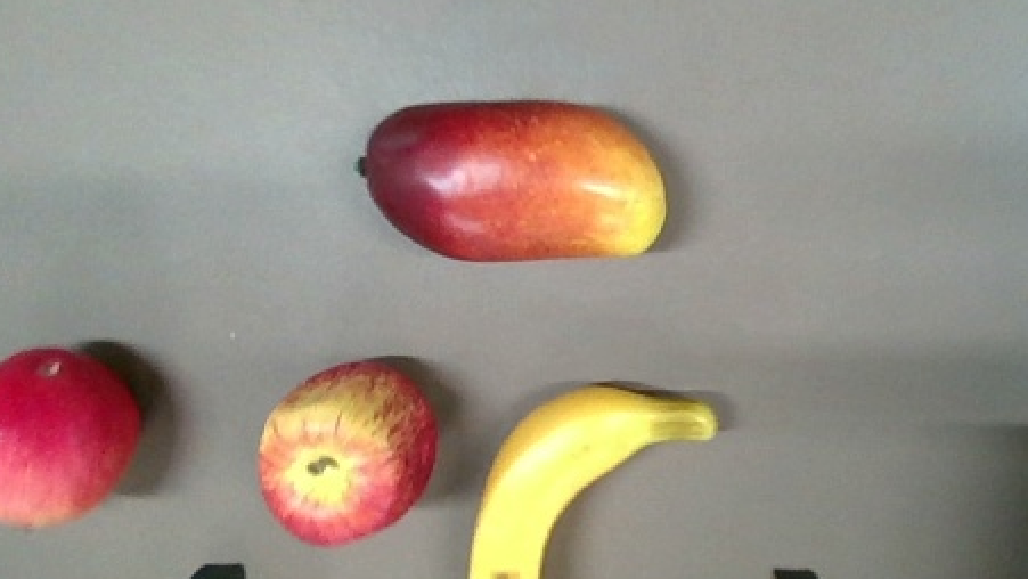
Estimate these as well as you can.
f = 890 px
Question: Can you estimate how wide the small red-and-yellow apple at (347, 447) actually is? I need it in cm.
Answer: 7.6 cm.

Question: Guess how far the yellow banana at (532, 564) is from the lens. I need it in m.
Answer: 0.371 m.

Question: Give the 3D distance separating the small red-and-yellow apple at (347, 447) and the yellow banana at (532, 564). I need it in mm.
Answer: 93 mm.

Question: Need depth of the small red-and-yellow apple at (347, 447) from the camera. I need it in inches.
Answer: 13.6 in.

